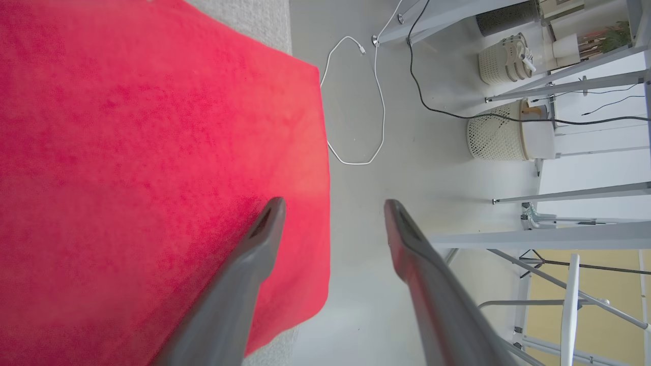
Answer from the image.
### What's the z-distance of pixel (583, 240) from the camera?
About 48.9cm.

